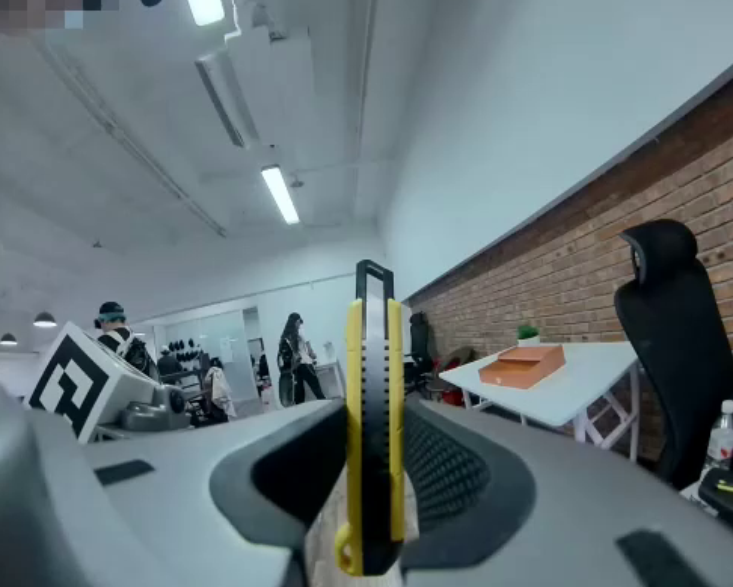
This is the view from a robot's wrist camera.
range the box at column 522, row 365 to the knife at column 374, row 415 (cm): 95
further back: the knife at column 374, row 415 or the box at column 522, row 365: box
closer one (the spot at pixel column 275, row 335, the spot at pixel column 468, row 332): spot at pixel column 468, row 332
